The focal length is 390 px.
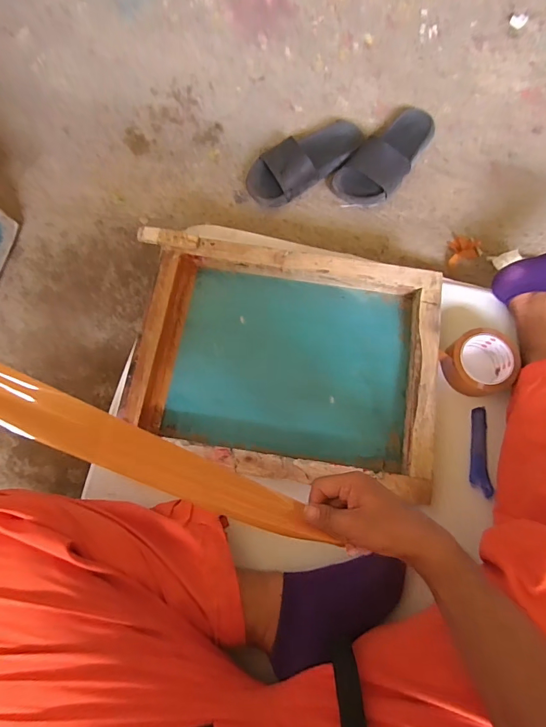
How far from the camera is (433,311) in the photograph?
0.634 metres

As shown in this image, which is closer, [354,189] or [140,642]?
[140,642]

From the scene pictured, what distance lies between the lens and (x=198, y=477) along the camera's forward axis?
1.248ft

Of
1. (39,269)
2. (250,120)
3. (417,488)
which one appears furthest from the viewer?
(250,120)

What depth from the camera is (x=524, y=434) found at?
53.9cm

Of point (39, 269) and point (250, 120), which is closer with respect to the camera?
point (39, 269)

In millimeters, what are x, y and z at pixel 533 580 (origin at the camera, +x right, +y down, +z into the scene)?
(275, 229, 414)

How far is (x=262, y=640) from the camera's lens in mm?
491

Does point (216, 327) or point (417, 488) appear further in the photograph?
point (216, 327)

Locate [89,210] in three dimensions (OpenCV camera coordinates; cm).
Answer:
(-37.1, -31.1, 79.6)

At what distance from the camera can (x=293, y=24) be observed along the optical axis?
909 millimetres

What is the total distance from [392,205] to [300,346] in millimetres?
376

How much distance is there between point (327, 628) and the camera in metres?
0.516

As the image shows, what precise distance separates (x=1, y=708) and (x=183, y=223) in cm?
74.8

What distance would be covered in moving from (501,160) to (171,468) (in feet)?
2.972

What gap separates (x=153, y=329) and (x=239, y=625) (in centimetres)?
43.1

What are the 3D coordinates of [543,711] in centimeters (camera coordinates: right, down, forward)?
(20.6, 26.5, 30.0)

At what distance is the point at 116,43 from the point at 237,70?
0.947 feet

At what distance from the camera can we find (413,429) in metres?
0.589

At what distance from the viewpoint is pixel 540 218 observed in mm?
793

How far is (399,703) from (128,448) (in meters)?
0.371

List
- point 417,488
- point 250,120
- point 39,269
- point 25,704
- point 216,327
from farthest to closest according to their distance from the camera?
1. point 250,120
2. point 39,269
3. point 216,327
4. point 417,488
5. point 25,704

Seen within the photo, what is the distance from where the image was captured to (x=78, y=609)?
1.371 feet
